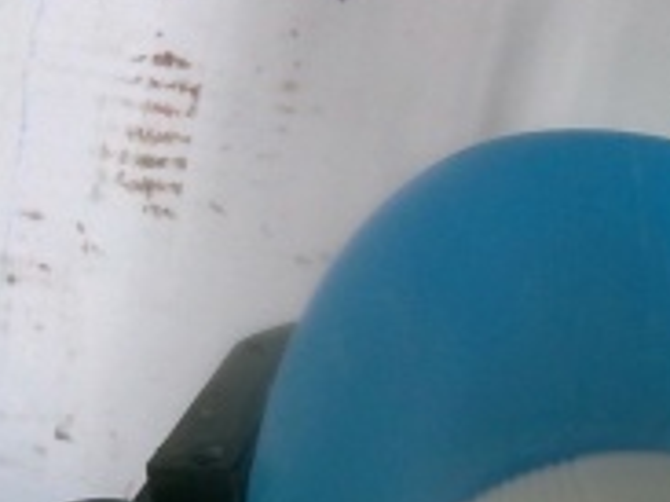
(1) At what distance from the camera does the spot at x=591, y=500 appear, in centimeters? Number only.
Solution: 6.1
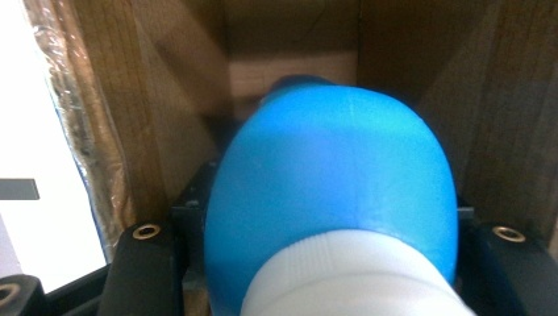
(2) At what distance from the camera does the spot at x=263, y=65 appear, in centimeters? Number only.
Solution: 20.3
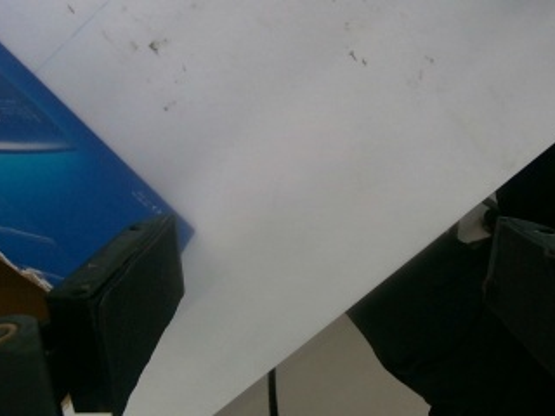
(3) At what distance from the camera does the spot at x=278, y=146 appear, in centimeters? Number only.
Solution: 29.4
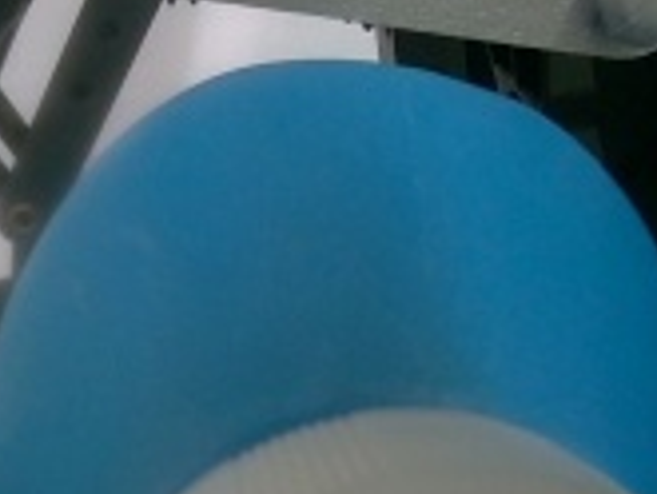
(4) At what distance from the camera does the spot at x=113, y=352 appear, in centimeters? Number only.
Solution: 7.8
